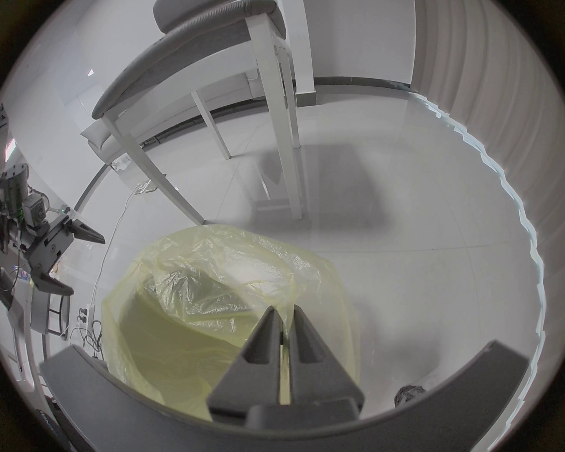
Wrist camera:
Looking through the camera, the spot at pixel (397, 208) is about 38 cm away.
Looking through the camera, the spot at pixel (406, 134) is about 56 cm away.
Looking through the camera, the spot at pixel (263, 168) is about 57 cm away.
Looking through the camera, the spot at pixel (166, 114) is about 88 cm away.
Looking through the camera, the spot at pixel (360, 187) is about 44 cm away.
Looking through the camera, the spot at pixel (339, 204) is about 42 cm away.
